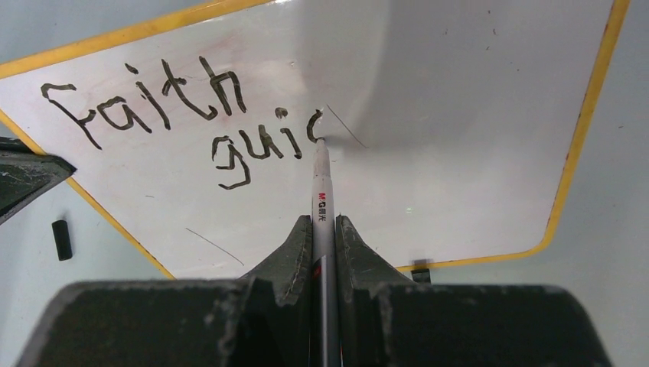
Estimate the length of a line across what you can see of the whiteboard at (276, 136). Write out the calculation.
True size: about 29.1 cm
Opposite edges: (45, 151), (579, 118)
Size in the image = sqrt((579 - 45)^2 + (151 - 118)^2) = 535 px
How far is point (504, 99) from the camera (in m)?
0.156
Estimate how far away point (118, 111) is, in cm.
16.9
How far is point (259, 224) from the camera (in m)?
0.227
